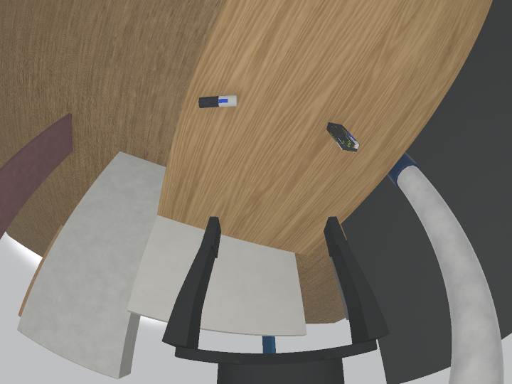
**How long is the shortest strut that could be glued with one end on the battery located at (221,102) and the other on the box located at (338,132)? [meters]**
0.188

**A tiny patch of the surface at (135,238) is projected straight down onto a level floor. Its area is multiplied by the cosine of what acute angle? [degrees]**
90

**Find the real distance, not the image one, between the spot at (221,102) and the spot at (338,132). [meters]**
0.224

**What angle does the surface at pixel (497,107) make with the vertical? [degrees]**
0

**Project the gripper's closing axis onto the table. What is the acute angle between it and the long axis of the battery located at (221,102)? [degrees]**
0

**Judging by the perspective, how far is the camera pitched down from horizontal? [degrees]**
50

